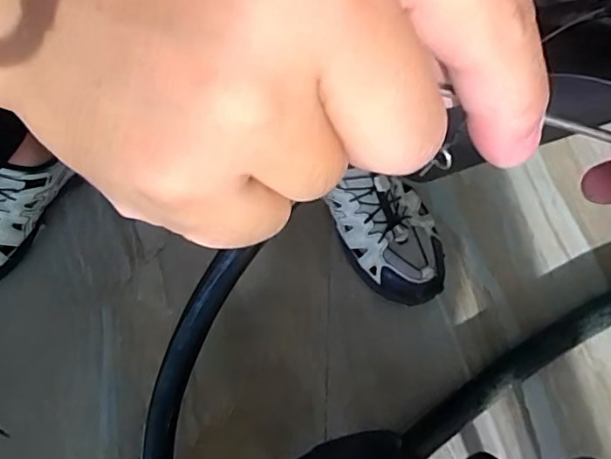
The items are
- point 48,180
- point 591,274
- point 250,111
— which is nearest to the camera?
point 250,111

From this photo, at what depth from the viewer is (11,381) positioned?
1.861 feet

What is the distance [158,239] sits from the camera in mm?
636

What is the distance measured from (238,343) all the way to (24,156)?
0.316 m

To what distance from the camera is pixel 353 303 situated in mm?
638

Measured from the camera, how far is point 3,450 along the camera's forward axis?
1.776 feet

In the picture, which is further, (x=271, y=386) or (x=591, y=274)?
(x=591, y=274)

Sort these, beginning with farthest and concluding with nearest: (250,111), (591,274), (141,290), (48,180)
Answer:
(591,274) > (141,290) > (48,180) > (250,111)

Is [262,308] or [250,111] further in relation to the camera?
[262,308]

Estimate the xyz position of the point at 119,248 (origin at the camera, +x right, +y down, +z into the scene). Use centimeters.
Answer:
(-23.4, 2.4, 62.0)

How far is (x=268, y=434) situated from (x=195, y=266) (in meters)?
0.206

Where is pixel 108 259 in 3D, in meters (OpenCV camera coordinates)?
(-0.246, 0.037, 0.616)

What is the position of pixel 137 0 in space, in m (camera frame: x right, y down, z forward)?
(-0.029, -0.039, 0.083)

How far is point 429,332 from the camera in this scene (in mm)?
637

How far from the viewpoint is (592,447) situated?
2.064ft

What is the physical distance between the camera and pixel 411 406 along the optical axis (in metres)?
0.600

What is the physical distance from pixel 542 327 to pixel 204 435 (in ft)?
1.293

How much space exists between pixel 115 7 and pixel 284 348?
0.553 m

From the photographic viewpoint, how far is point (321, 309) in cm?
62.6

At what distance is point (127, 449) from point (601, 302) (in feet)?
1.812

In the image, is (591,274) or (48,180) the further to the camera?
(591,274)

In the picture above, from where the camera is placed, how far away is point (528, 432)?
0.626 meters

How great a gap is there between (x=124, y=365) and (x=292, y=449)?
0.207 metres
